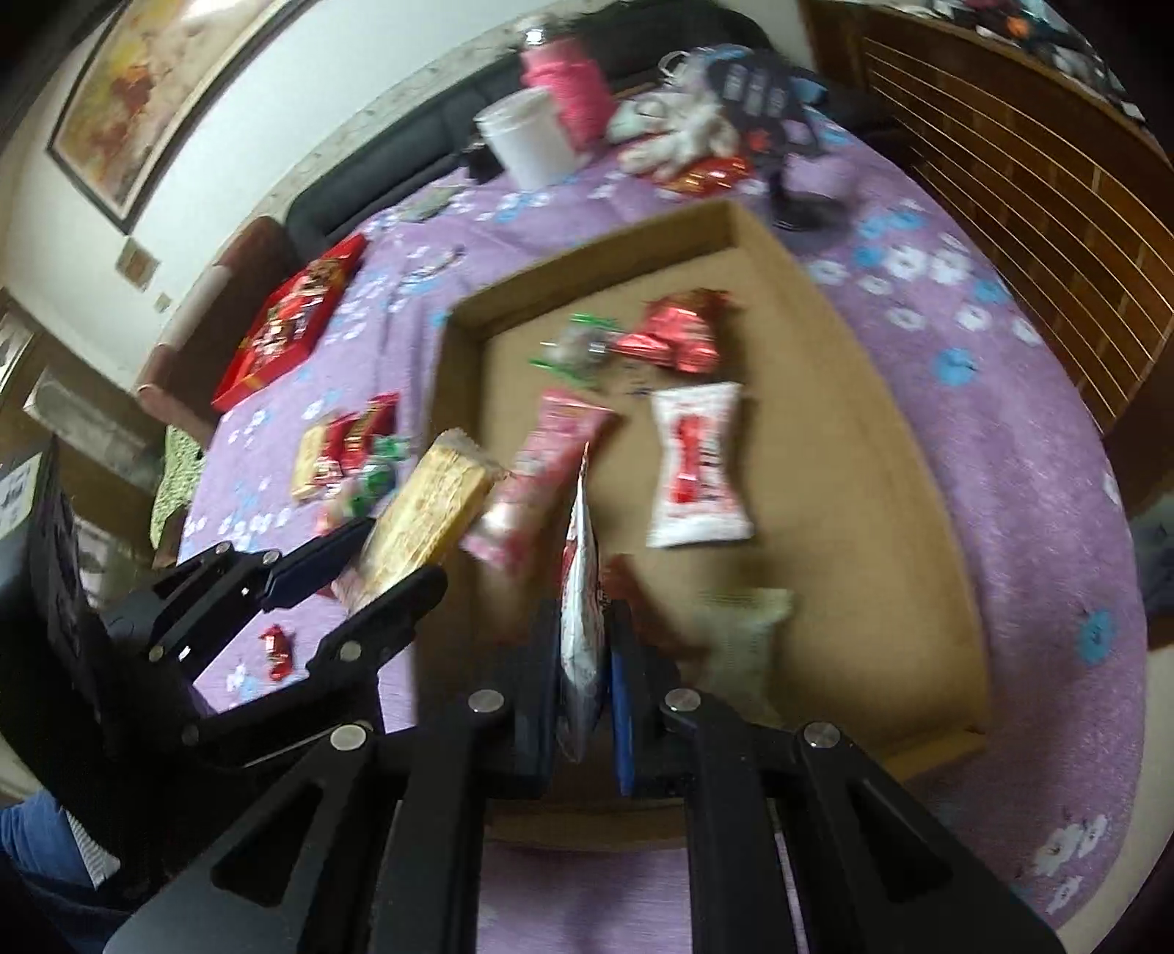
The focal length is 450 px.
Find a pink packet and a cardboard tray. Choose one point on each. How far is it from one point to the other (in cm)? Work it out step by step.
Pink packet: pixel (519, 505), depth ≈ 20.9 cm
Cardboard tray: pixel (878, 650), depth ≈ 13.5 cm
Gap in the image plane ≈ 15.0 cm
Depth gap = 20.9 - 13.5 = 7.4 cm
Straight-line distance = √(gap in the image plane² + depth gap²) = √(15.0² + 7.4²) = 16.7 cm
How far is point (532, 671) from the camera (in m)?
0.089
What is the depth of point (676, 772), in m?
0.065
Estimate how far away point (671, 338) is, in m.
0.201
